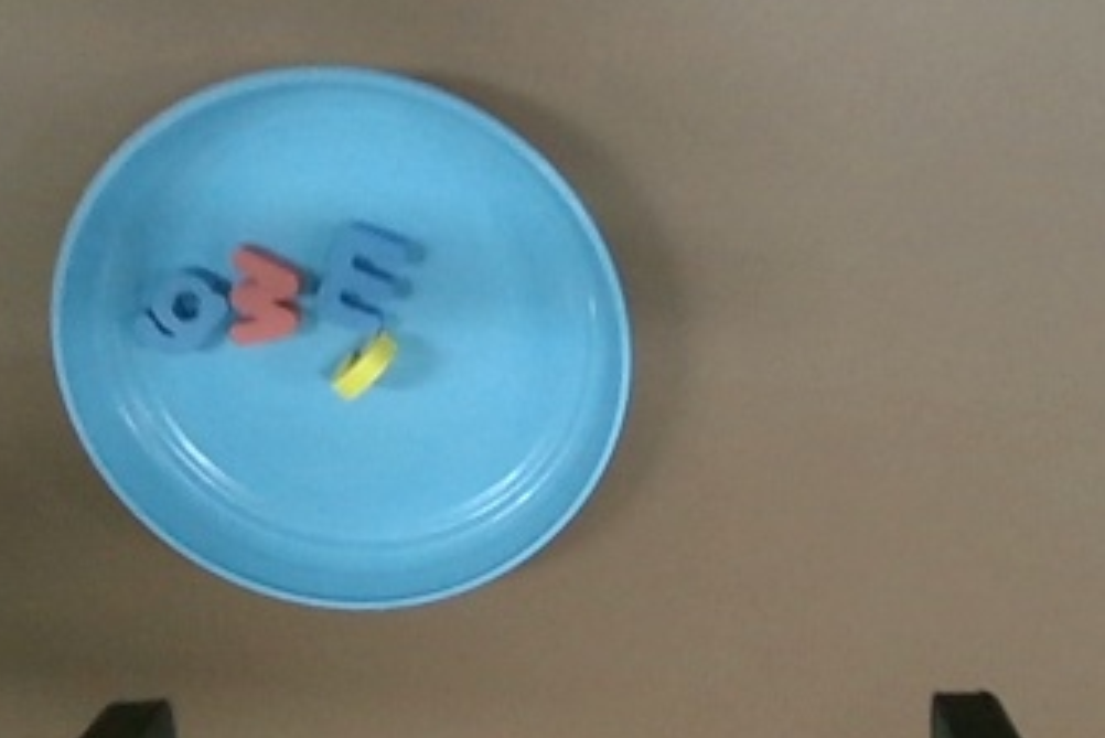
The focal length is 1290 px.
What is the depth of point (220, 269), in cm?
44.8
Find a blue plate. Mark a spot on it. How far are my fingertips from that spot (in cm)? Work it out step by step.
Where the fingertips would meet: pixel (558, 713), depth ≈ 16.4 cm
Blue plate: pixel (411, 491), depth ≈ 47.2 cm
Ahead = object depth − fingertip depth = 47.2 − 16.4 = 30.8 cm
Right of the fingertips ≈ -7.4 cm
Down from the fingertips ≈ 3.0 cm
Straight-line distance = √(ahead² + right² + down²) = √(30.8² + (-7.4)² + 3.0²) = 31.8 cm
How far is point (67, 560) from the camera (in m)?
0.491
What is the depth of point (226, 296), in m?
0.445
